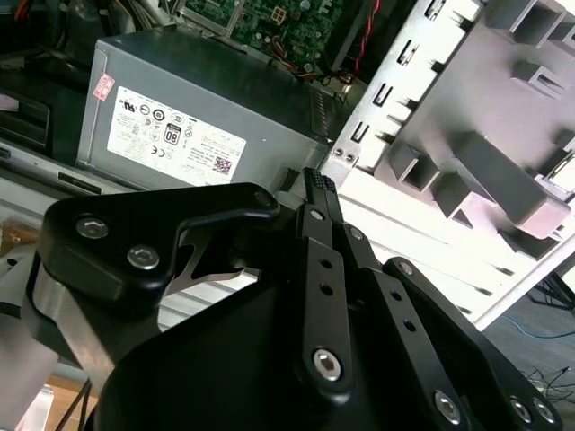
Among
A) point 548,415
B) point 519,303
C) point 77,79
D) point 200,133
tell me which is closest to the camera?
point 548,415

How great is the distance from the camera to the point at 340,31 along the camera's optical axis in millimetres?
246

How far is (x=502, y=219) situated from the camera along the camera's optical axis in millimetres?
406

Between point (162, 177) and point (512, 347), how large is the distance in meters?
2.093

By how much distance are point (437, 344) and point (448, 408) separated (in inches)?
1.41

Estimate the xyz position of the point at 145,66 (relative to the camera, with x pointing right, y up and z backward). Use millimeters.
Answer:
(-77, 80, -192)

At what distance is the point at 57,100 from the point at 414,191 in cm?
36.7

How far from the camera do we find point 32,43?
306 millimetres

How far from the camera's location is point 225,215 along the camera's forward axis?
0.329 feet

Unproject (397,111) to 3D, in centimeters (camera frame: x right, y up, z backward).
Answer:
(11.1, 10.2, -35.4)

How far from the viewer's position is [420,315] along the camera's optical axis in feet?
0.345

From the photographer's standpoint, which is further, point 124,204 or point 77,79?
point 77,79

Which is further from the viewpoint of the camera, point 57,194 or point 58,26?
point 58,26

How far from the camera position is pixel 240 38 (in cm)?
31.0

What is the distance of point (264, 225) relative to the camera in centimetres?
11.6

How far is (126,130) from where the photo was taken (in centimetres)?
21.1

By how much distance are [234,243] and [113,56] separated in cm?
14.6

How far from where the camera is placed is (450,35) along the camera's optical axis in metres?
0.316

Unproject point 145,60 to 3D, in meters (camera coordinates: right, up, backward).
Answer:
(-0.077, 0.083, -0.191)

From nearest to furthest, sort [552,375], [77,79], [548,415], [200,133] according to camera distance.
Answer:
[548,415], [200,133], [77,79], [552,375]

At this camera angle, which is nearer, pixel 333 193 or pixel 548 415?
pixel 548 415

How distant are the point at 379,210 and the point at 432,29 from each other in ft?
0.878

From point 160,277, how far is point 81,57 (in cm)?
35.2
